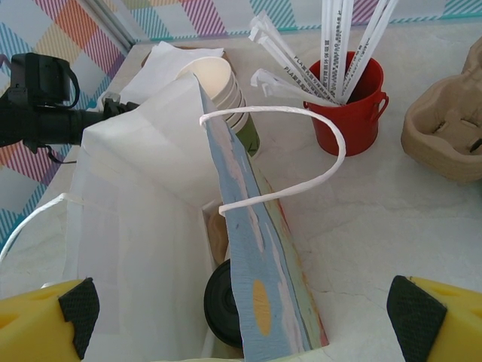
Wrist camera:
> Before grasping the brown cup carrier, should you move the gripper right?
Yes
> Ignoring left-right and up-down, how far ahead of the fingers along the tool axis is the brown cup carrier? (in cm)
29.0 centimeters from the fingertips.
